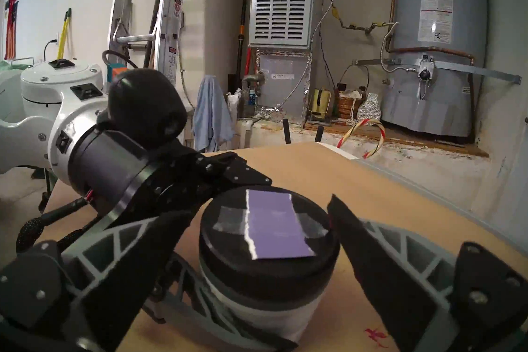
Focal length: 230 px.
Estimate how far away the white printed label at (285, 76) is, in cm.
152.0
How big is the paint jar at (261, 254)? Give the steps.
Actual span ~ 6.7 cm
Opposite edges: (200, 227), (327, 283)
Span in the image = sqrt((327 - 200)**2 + (283 - 227)**2) = 139 px
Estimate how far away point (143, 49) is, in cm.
142.1
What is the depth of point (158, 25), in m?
1.011
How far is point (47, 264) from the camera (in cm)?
4.8
